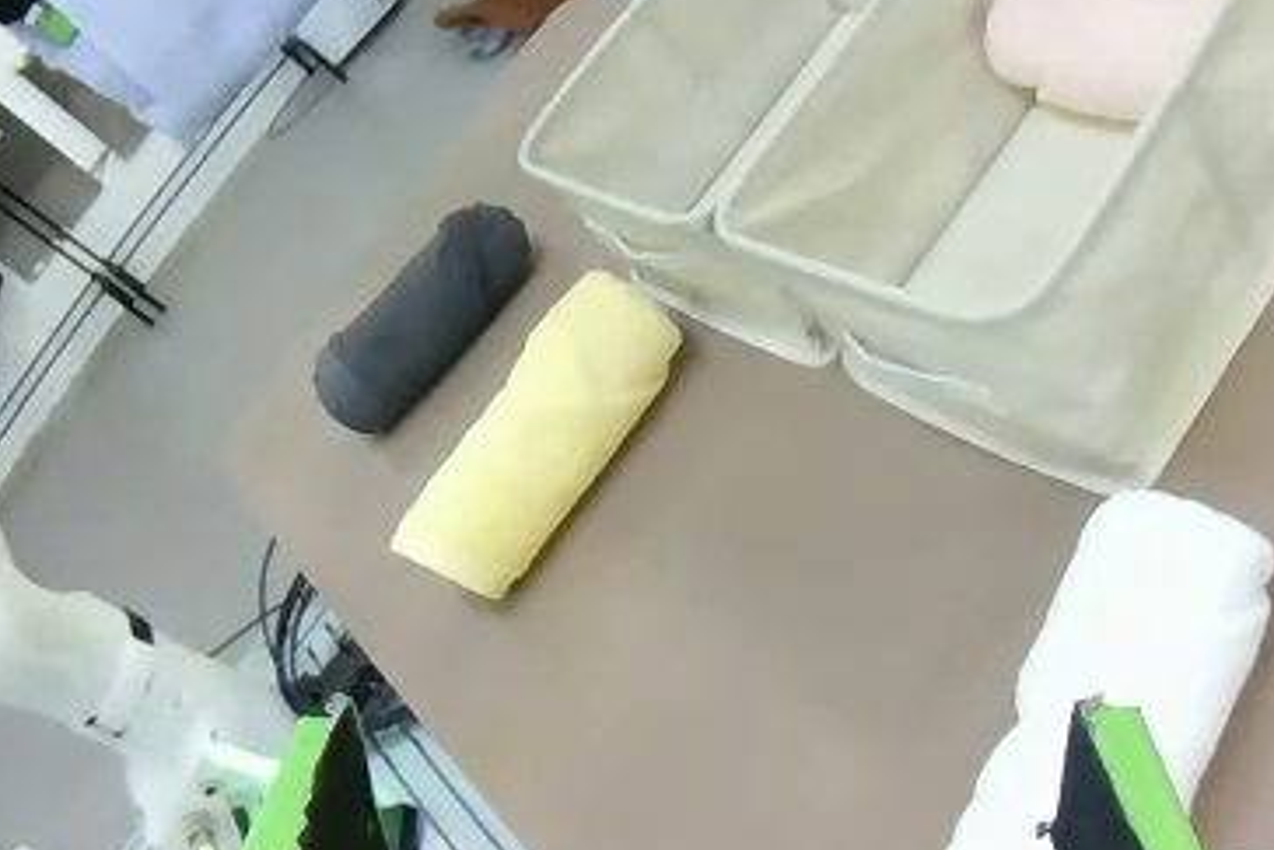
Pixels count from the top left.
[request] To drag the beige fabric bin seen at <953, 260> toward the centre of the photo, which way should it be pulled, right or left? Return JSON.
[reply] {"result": "left"}
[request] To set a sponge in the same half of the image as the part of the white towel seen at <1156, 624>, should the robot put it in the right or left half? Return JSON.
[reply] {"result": "right"}
